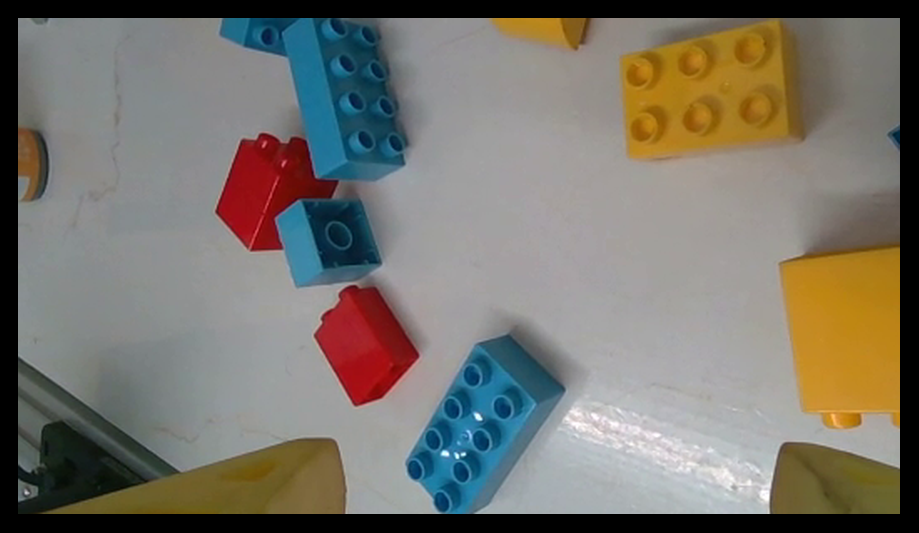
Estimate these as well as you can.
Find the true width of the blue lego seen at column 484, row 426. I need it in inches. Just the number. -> 1.3
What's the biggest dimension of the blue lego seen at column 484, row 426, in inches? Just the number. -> 2.6
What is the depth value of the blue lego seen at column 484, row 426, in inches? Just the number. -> 9.0
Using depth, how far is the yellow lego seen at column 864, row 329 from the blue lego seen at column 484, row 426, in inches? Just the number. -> 5.1
